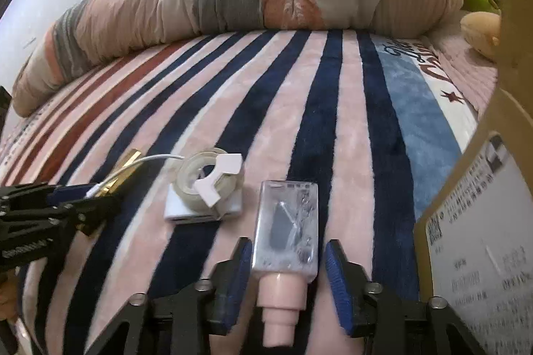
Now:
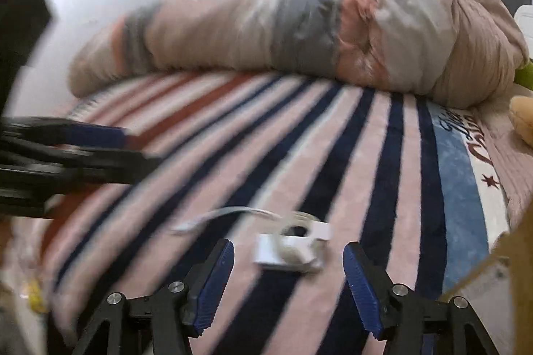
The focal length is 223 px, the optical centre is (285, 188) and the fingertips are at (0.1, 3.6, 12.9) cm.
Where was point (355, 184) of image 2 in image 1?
[280, 112]
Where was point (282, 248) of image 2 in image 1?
[187, 195]
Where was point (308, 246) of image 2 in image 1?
[213, 185]
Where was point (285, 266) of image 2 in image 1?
[198, 216]
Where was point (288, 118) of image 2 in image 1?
[210, 68]
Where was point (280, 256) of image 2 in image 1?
[188, 206]
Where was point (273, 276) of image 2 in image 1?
[190, 230]
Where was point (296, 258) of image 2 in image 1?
[203, 204]
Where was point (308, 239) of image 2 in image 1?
[212, 177]
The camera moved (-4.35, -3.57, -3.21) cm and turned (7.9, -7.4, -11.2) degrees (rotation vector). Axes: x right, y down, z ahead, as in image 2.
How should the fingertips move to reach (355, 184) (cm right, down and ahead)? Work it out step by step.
Match in image 1: (280, 112)
Lens distortion: too large to triangulate
Depth by eye: about 23.7 cm
Right of the camera: about 7.6 cm
Down from the camera: about -0.4 cm
Offset = (right, down, depth) - fingertips = (7.6, -0.4, 23.7) - (0.1, 3.6, 12.9) = (7.5, -4.0, 10.8) cm
Between the fingers? no
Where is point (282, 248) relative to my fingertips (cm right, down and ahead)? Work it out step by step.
Match in image 1: (187, 195)
Lens distortion: too large to triangulate
Depth by eye: about 16.1 cm
Right of the camera = (x - centre x) * depth / focal length = (282 - 285) * 16.1 / 223 = -0.2 cm
Down from the camera = (y - centre y) * depth / focal length = (248 - 188) * 16.1 / 223 = 4.3 cm
Offset = (right, down, depth) - fingertips = (-0.2, 4.3, 16.1) - (0.1, 3.6, 12.9) = (-0.3, 0.7, 3.2) cm
Between the fingers? no
